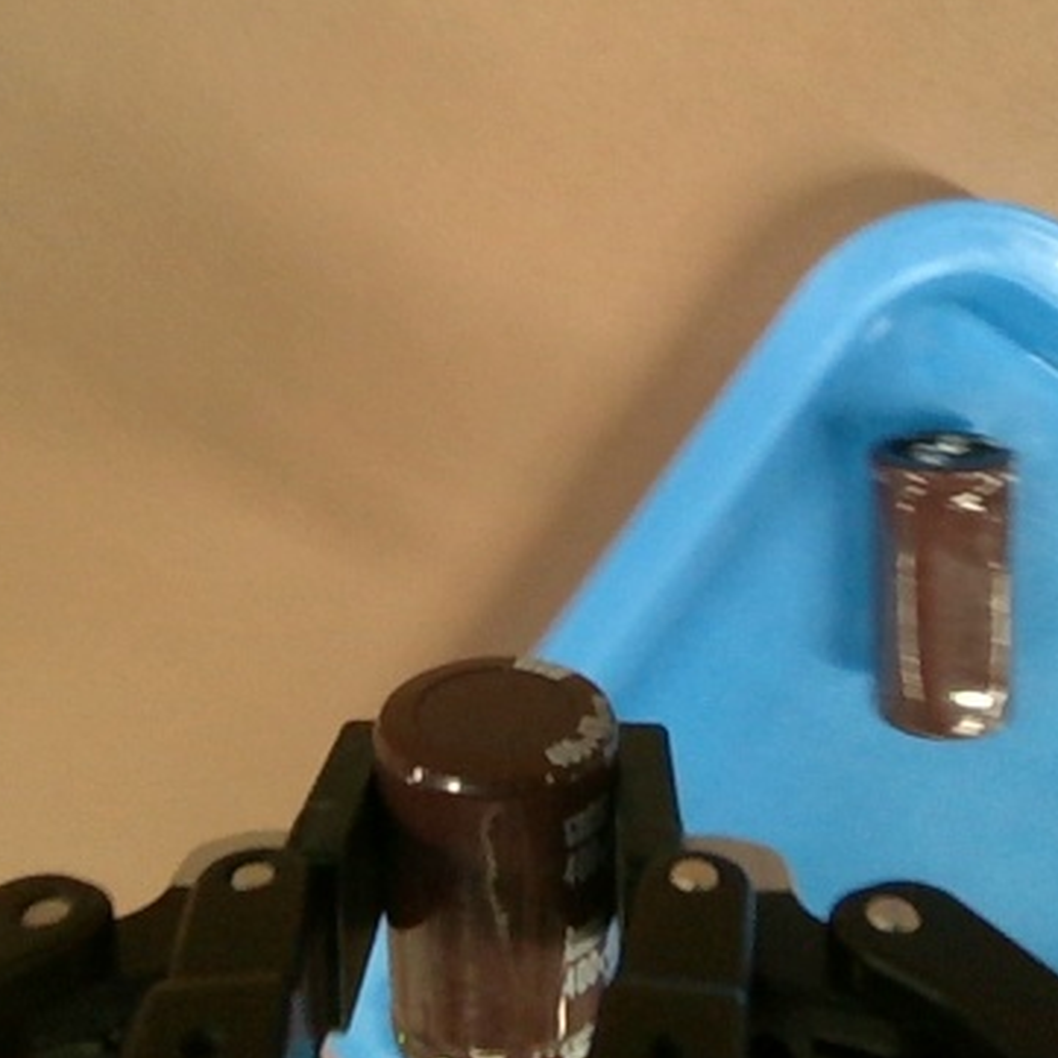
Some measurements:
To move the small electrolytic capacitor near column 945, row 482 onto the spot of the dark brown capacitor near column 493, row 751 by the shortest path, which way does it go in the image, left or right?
Left.
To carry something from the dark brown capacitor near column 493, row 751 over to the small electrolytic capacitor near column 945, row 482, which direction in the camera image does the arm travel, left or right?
Right.
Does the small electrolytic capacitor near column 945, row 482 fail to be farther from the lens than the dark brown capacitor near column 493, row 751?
No.
